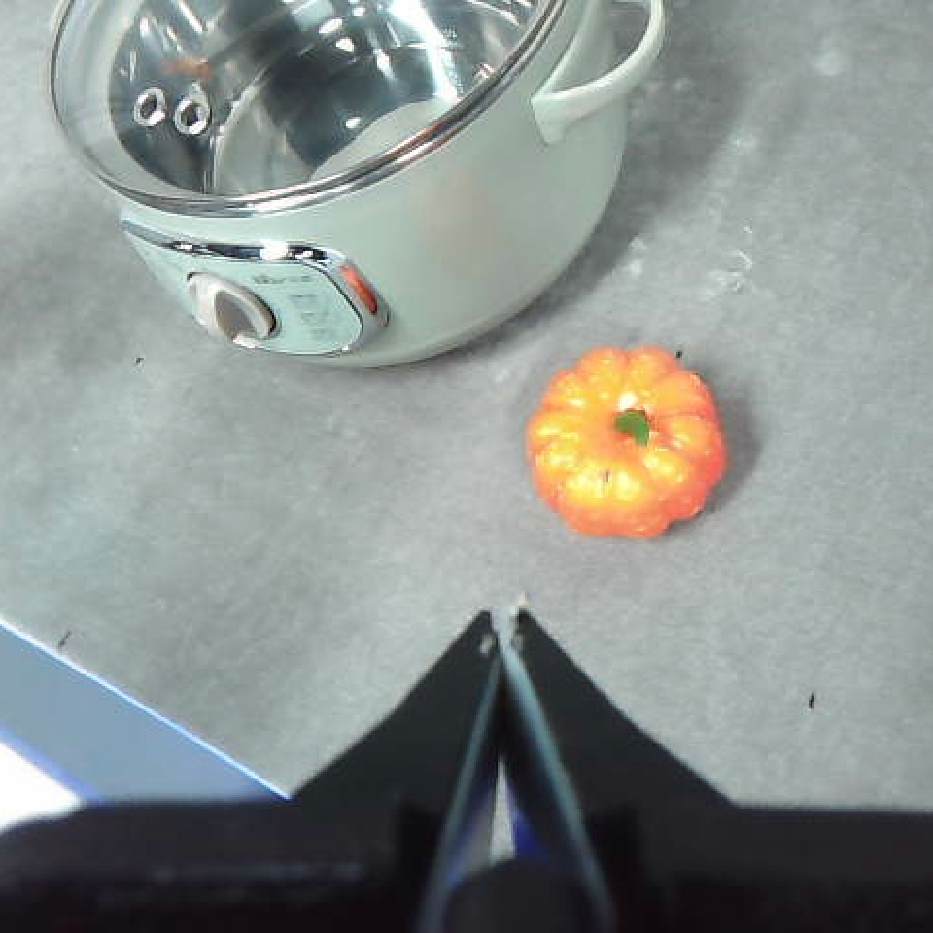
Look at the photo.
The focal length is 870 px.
How big is the sideways gap from the hand to the lid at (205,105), and which way?
[1] left: 16 centimeters
[2] right: 16 centimeters
=> 1
need to line up on the pot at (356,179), how much each way
[1] left: 5 centimeters; up: 5 centimeters
[2] left: 5 centimeters; down: 5 centimeters
[3] right: 5 centimeters; up: 5 centimeters
[4] right: 5 centimeters; down: 5 centimeters
=> 1
What's the gripper-frame vertical offset between the gripper's line and the lid?
[1] down: 8 centimeters
[2] up: 8 centimeters
=> 2
Does the extended centerline of the gripper come within 4 centimeters of the little orange pumpkin?
[1] Yes
[2] No
=> 2
Teleop check — nudging the hand 60 centimeters forward, would it still be short of the lid?
[1] Yes
[2] No
=> 2
